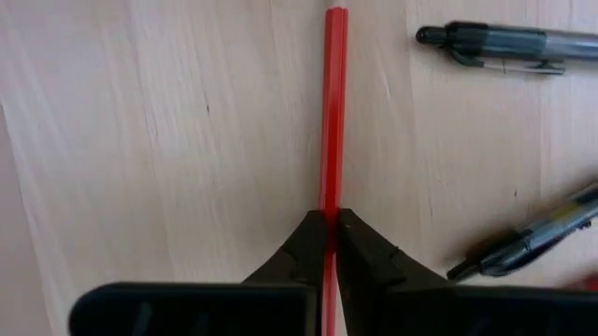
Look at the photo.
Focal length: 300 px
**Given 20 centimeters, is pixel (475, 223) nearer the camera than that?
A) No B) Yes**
B

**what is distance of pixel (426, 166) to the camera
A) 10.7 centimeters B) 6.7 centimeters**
A

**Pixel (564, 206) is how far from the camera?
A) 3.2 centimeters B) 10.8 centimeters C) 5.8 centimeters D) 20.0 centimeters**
B

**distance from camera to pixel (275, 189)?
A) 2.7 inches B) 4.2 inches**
B

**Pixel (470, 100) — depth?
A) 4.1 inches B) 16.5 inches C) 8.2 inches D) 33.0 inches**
A

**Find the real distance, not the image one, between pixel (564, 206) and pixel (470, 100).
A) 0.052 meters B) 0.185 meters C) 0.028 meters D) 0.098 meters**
A

